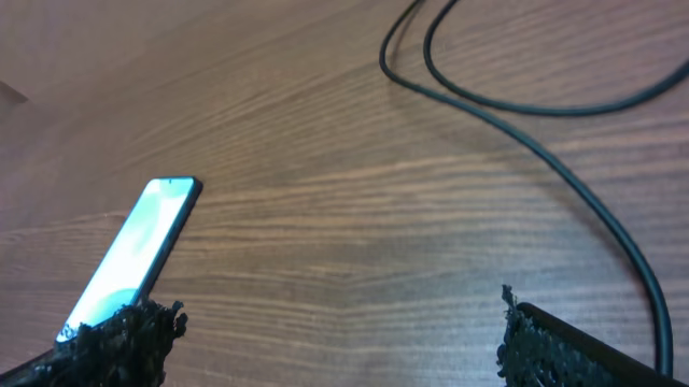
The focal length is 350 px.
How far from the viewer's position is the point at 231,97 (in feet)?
1.228

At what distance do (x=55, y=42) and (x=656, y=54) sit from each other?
0.891 meters

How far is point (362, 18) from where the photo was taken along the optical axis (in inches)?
13.49

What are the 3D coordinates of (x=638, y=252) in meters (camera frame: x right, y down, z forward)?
(0.117, 0.024, 0.137)

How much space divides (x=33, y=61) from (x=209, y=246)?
0.764m

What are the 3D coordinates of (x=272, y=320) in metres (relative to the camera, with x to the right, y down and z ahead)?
(-0.041, 0.077, 0.207)

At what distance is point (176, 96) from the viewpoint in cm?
44.4

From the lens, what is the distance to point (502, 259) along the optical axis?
16.8 centimetres

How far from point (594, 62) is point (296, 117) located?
213mm

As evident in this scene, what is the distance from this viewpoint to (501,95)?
0.219 meters

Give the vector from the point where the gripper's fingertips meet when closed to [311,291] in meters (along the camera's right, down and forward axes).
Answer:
(-0.017, 0.024, 0.111)

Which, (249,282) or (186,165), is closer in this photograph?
(249,282)

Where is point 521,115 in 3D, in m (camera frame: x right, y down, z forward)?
(0.106, -0.045, 0.206)

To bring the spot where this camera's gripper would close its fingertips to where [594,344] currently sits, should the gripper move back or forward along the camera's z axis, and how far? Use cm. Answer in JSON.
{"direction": "back", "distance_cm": 2.6}

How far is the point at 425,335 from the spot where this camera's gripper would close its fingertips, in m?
0.088

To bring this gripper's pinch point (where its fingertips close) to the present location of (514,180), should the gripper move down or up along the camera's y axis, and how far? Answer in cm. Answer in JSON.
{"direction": "up", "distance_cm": 4.1}

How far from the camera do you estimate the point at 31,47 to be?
26.96 inches

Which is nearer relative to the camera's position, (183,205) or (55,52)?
(183,205)

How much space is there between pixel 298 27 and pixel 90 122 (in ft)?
1.252

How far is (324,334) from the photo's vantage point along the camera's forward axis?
0.188 m

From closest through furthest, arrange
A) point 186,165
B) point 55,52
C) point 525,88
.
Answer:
point 525,88
point 186,165
point 55,52

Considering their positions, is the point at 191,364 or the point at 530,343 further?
the point at 191,364

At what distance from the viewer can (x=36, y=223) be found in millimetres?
430

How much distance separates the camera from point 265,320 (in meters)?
0.210

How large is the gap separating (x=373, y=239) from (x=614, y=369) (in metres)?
0.149

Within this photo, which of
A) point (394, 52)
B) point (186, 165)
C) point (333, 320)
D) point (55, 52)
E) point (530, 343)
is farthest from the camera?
point (55, 52)

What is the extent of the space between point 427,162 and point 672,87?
0.126m
